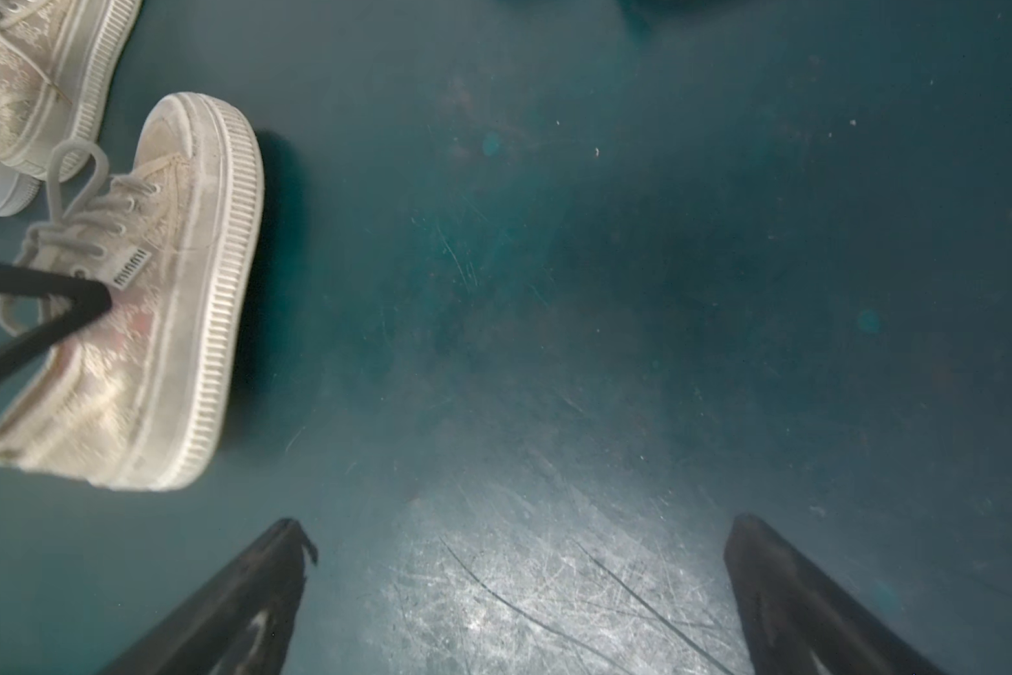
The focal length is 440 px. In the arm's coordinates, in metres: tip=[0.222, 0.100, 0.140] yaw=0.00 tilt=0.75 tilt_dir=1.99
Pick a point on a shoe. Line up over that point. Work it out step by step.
Shoe: pixel (116, 417)
Spot straight below the gripper: (609, 466)
Error right in the image ~ -0.259 m
Error up in the image ~ 0.019 m
Image right, in the arm's axes = (cos(yaw), sin(yaw)) = (cos(0.00), sin(0.00)) = (1.000, 0.000)
Image up, in the arm's axes = (-sin(yaw), cos(yaw)) = (0.000, 1.000)
Move = error right * image right + error up * image up = -0.259 * (1.000, 0.000) + 0.019 * (0.000, 1.000) = (-0.259, 0.019) m
Goal = tip + move = (0.222, 0.100) + (-0.259, 0.019) = (-0.037, 0.119) m
Distance to move = sqrt((-0.259)**2 + 0.019**2) = 0.260 m
Lined up already (within 0.02 m)? 0.260 >= 0.02, so no
